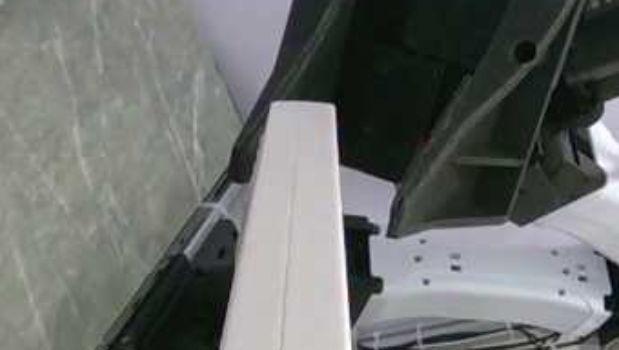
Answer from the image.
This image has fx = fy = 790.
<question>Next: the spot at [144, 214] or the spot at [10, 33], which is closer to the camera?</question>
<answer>The spot at [10, 33].</answer>
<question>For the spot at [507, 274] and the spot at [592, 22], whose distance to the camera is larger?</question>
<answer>The spot at [507, 274].</answer>
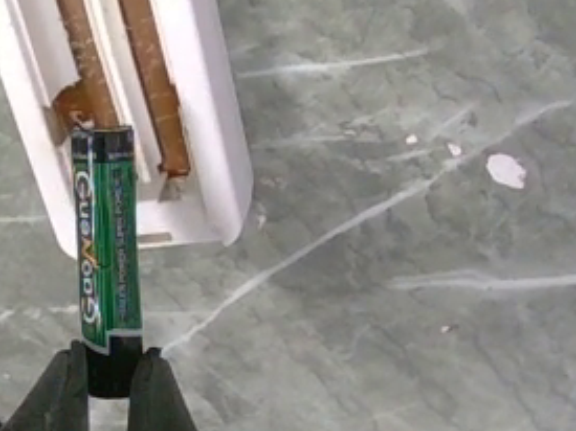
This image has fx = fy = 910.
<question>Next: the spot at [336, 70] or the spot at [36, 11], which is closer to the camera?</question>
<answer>The spot at [36, 11].</answer>
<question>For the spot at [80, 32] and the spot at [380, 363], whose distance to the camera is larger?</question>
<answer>The spot at [380, 363].</answer>
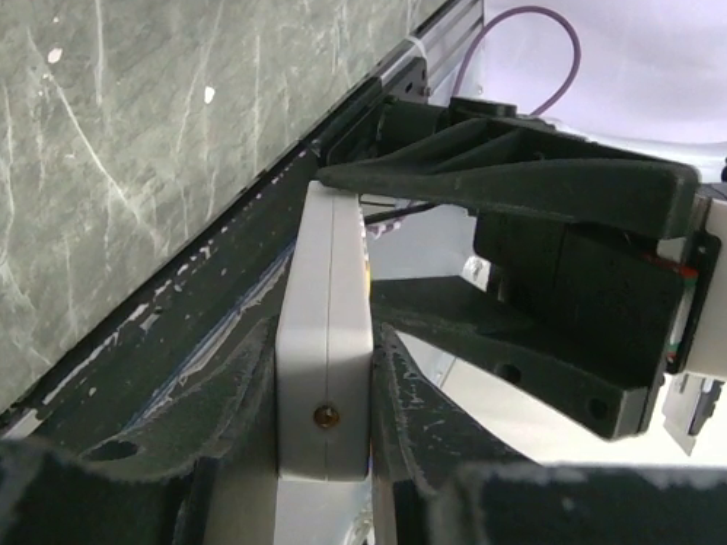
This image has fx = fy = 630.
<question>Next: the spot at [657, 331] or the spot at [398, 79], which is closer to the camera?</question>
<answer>The spot at [657, 331].</answer>
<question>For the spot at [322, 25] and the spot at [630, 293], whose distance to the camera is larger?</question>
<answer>The spot at [322, 25].</answer>
